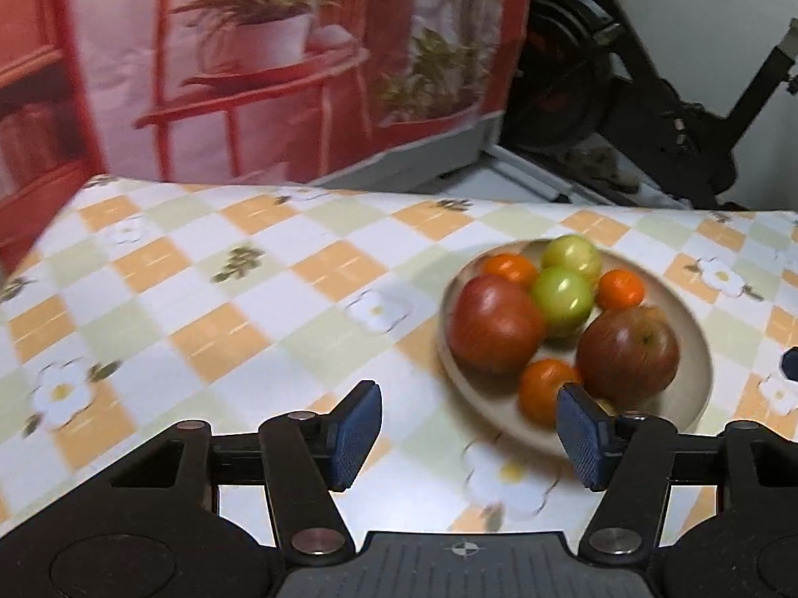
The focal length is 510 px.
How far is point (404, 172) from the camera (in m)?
1.18
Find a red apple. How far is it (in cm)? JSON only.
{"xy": [628, 352], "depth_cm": 28.0}
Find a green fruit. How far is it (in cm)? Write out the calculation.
Position in the image: (571, 251)
Opposite edges: (546, 245), (601, 266)
Size in pixels = sqrt((601 - 546)^2 + (266 - 245)^2) = 59 px
Real size: about 4.5 cm
Distance = focal length * real size / size in pixels = 510 * 4.5 / 59 = 38.9 cm
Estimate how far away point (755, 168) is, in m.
1.31
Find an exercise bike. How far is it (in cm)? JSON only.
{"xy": [568, 93], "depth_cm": 129.6}
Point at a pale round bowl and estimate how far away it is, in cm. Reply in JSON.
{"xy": [493, 394], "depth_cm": 30.3}
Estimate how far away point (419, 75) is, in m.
1.03
